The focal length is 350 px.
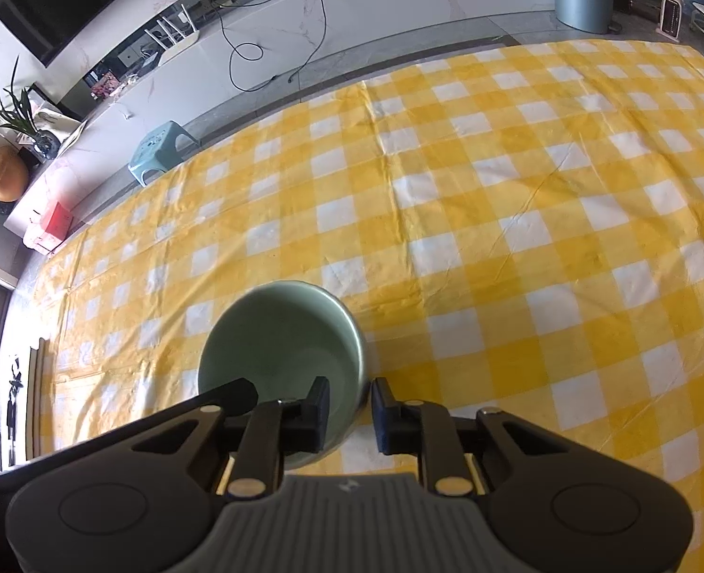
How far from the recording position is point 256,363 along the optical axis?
18.0cm

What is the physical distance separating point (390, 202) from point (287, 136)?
148 mm

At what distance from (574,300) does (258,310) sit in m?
0.18

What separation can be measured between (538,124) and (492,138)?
0.04 meters

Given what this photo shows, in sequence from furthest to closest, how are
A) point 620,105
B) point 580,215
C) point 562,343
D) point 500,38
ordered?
1. point 500,38
2. point 620,105
3. point 580,215
4. point 562,343

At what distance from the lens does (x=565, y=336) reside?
0.572 ft

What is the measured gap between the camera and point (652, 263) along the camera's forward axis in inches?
6.61

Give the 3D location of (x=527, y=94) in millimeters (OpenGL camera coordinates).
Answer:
(157, 175, -257)

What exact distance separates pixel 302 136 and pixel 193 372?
0.770 ft

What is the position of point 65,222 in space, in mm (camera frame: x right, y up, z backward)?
(-1506, 356, -1386)

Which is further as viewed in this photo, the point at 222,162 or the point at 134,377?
the point at 222,162

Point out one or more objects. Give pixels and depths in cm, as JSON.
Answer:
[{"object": "pale green glazed ceramic bowl", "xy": [282, 352], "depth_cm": 18.3}]

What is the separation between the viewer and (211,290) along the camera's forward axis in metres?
0.27

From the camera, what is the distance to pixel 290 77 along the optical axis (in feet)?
3.78

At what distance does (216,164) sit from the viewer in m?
0.35

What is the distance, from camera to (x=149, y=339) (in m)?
0.28

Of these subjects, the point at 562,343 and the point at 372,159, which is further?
the point at 372,159

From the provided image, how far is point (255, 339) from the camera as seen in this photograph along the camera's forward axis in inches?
7.06
